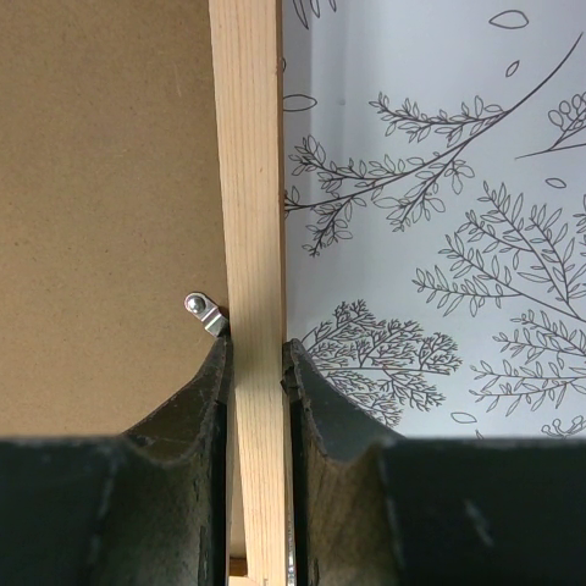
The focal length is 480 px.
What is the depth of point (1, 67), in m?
0.127
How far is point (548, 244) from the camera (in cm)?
14.0
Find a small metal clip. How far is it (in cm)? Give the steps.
Pixel: (199, 304)
Edge pixels: (190, 295), (224, 331)
Apparent span = sqrt((224 - 190)**2 + (331 - 295)**2) = 50 px
Physical span ~ 1.6 cm
Depth = focal length * physical span / apparent span = 480 * 1.6 / 50 = 15.4 cm
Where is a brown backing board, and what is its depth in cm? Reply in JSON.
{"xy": [50, 216], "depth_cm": 14.4}
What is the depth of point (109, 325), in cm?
15.9
